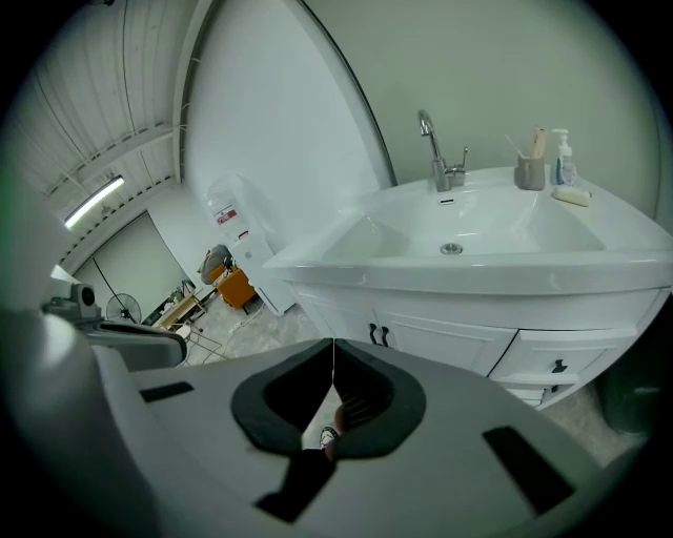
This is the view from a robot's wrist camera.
**Question:** Can you tell how far the cabinet door at 442,347 is from the camera in millimeters? Digits only.
**Answer:** 299

**Question:** Compare the depth of the sink at 453,226 and the spot at 338,221; which is closer to the camera?
**Answer:** sink at 453,226

**Question:** what is distance between the sink at 453,226 and the spot at 338,221
Measure in millimeters. Digits only.
**Answer:** 456

**Question:** farther from camera: the spot at 298,173 than the spot at 381,146?
**Answer:** yes

**Question:** Of the two, the spot at 222,328 and the spot at 450,239, which is closest to the camera?
**Answer:** spot at 450,239

**Question:** farther from camera: the spot at 190,310 than the spot at 272,305?
**Answer:** yes

